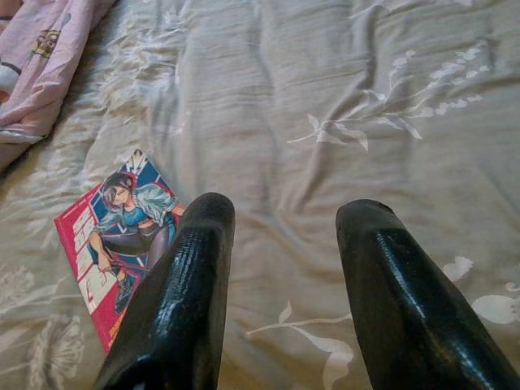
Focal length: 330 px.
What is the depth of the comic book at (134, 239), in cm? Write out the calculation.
Actual span ≈ 14.2 cm
Edges: (79, 286), (179, 201)
Span in pixels = √((179 − 79)² + (286 − 201)²) = 131 px
Distance = focal length × actual span ÷ span in pixels = 330 × 14.2 ÷ 131 = 35.8 cm
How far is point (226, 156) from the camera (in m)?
0.405
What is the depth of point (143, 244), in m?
0.358
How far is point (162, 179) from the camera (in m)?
0.400
